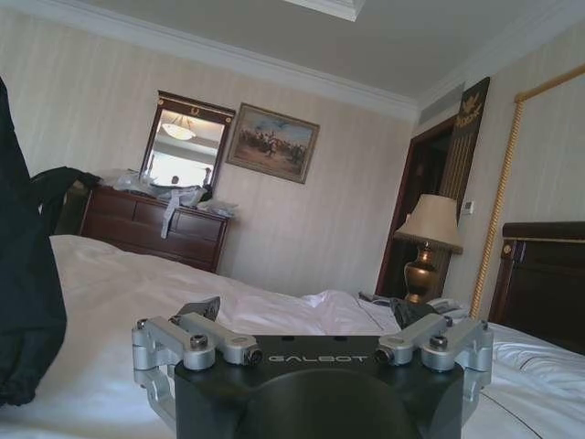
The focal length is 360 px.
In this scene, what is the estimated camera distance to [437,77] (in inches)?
126.20

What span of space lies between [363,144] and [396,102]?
57.1cm

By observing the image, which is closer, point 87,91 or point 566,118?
point 566,118

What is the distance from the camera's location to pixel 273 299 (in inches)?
55.96

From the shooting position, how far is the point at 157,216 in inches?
117.82

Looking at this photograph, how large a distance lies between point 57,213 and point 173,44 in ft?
6.52

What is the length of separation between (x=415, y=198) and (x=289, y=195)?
1.27 metres

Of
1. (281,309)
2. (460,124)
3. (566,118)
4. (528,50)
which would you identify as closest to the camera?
(281,309)

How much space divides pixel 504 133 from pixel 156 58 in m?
3.10

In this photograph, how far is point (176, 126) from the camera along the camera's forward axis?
3441 millimetres

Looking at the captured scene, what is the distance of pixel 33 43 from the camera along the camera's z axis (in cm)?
335.0

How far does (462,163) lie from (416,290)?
3.336 ft

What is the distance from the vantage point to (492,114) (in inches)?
95.35

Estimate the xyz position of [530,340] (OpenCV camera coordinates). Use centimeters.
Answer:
(92.9, 45.7, 136.2)

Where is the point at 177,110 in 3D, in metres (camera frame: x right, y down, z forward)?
(-1.071, -1.079, 3.448)

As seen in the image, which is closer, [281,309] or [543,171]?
[281,309]

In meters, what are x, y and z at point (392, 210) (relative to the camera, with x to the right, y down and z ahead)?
(1.078, -0.114, 3.716)

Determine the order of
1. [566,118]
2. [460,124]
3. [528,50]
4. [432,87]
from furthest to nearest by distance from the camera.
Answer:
1. [432,87]
2. [460,124]
3. [528,50]
4. [566,118]

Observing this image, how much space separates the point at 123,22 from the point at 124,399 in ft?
12.90

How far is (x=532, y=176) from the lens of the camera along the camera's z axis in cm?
191.2

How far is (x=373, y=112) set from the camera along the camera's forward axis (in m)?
3.71

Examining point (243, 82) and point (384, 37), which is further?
point (243, 82)

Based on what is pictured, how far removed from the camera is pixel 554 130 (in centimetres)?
183.7
